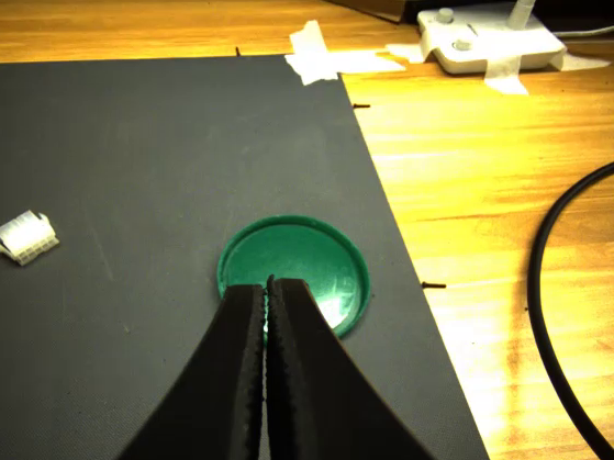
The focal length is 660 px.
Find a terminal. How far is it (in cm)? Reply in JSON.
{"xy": [25, 237], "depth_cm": 33.4}
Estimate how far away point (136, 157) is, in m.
0.39
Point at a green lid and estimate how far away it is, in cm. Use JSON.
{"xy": [294, 262], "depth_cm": 33.5}
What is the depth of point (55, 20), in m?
0.51
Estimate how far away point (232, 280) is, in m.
0.33
